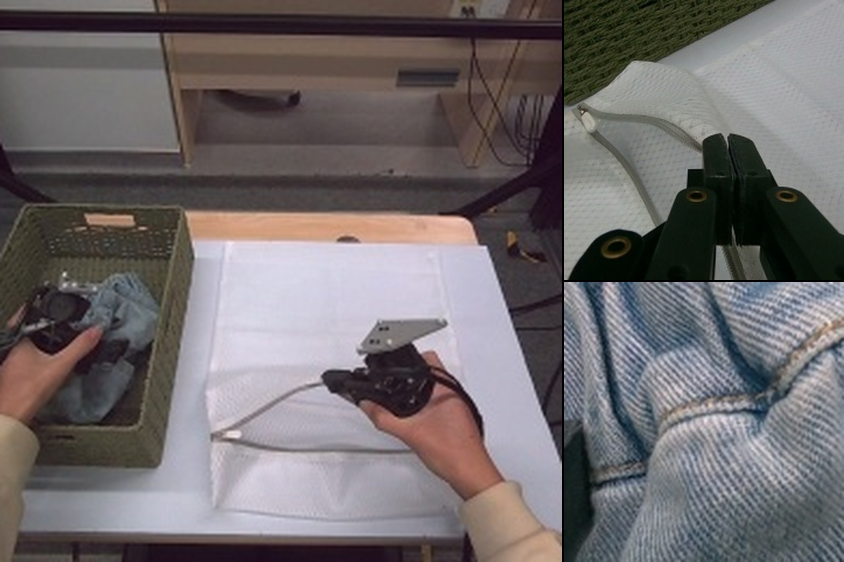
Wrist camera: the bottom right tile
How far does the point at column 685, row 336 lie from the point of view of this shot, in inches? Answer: 3 in
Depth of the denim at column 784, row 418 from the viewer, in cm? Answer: 6 cm
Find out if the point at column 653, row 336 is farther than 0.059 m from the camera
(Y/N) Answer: Y
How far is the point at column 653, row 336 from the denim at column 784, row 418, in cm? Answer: 3 cm
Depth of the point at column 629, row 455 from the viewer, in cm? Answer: 8 cm
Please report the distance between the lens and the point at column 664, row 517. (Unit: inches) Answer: 3 in
